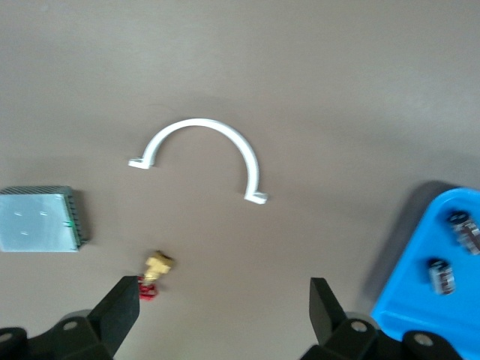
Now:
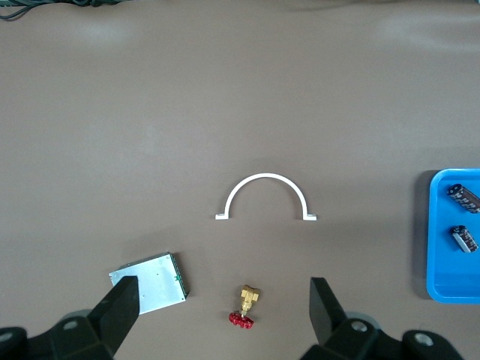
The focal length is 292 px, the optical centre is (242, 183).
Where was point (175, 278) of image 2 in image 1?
[67, 224]
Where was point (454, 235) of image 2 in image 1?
[431, 271]
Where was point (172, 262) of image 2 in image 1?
[65, 203]
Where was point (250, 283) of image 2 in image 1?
[164, 250]
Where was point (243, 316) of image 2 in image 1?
[146, 285]
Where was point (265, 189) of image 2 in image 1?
[207, 142]
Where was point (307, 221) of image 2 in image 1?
[254, 199]
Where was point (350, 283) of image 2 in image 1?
[284, 283]
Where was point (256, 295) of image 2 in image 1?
[167, 268]
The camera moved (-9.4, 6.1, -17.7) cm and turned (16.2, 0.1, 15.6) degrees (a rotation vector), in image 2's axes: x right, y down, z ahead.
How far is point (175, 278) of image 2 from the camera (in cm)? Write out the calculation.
In image 1: (67, 224)
Lens distortion: small
Corrected for the turn = (67, 224) rotated by (-16.2, -0.1, -15.6) degrees = (78, 366)
Shift in x = 78 − 175 = -97 px
Pixels from centre = 78 − 242 = -164 px
Depth = (focal length × move right − pixels from centre × move ahead) / shift = (292 × (-9.4) − (-164) × (-17.7)) / (-97) = (-2744.8 − 2902.8) / (-97) = -5647.6 / (-97) = 58.2 cm
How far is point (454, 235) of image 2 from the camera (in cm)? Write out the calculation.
In image 1: (431, 271)
Lens distortion: small
Corrected for the turn = (431, 271) rotated by (-16.2, -0.1, -15.6) degrees = (481, 307)
Shift in y = 307 − 235 = 72 px
Pixels from centre = 307 − 183 = 124 px
Depth = (focal length × move down − pixels from centre × move ahead) / shift = (292 × 6.1 − 124 × (-17.7)) / 72 = (1781.2 − (-2194.8)) / 72 = 3976 / 72 = 55.2 cm
